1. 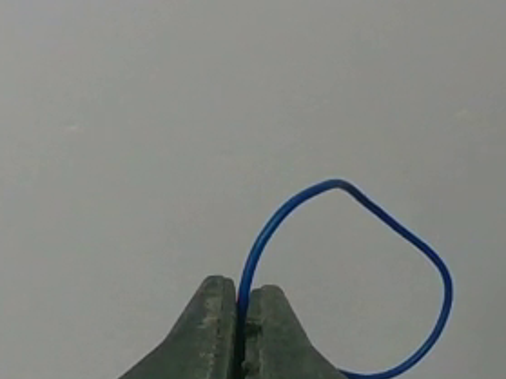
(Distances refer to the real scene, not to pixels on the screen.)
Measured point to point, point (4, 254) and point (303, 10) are 8.6 inches apart.
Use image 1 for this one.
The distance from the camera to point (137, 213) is 17.9 inches.
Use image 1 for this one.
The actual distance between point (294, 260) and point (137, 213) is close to 4.0 inches.
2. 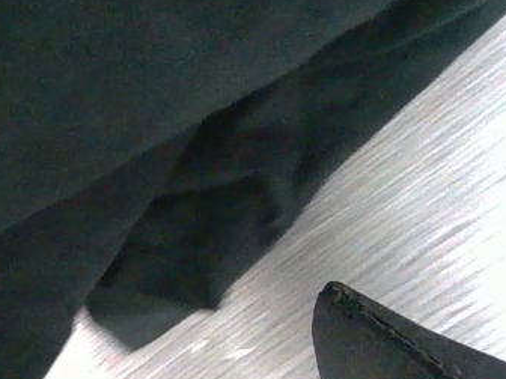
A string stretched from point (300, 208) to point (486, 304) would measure 2.8 inches.
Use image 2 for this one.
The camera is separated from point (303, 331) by 10.0 inches.
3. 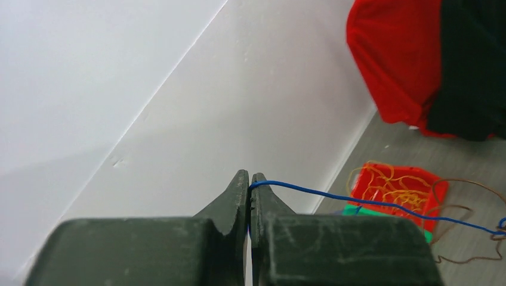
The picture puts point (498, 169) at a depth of 20.6 inches.
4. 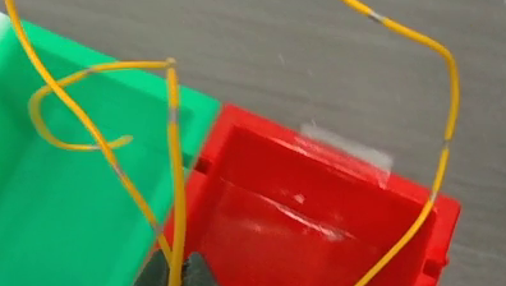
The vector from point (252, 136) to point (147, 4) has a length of 6.4 inches.
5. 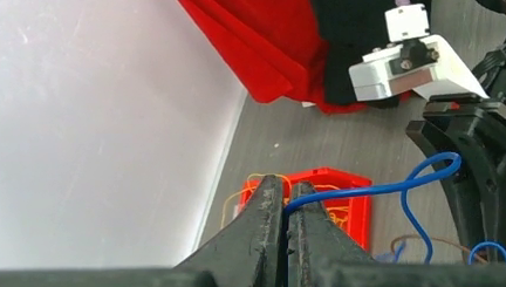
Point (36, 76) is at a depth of 27.1 inches.
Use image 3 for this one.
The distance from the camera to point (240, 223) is 3.1 inches.
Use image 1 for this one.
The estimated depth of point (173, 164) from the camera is 17.5 inches.
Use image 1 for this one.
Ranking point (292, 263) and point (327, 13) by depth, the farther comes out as point (292, 263).
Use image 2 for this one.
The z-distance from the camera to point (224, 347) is 10.3 inches.
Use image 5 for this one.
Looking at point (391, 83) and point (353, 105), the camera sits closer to point (391, 83).
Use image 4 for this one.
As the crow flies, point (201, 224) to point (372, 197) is 3.5 inches.
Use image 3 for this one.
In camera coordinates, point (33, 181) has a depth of 20.3 inches.
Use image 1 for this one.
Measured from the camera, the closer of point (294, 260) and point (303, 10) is point (303, 10).
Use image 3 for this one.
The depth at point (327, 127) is 32.3 inches.
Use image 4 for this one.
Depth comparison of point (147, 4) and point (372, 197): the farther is point (147, 4).
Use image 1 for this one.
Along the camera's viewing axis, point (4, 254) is 17.8 inches out.
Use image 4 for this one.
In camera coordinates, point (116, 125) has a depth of 12.8 inches.
